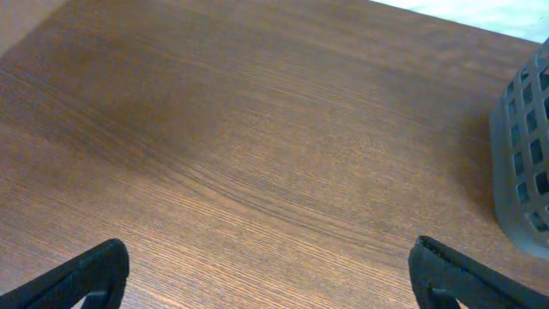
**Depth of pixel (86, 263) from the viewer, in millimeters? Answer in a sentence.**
From the viewpoint of this photo, pixel (86, 263) is 72 mm away.

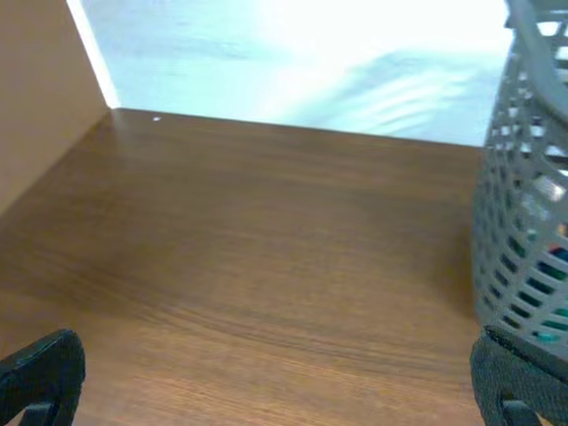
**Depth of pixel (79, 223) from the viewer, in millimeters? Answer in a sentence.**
From the viewpoint of this photo, pixel (79, 223) is 542 mm away.

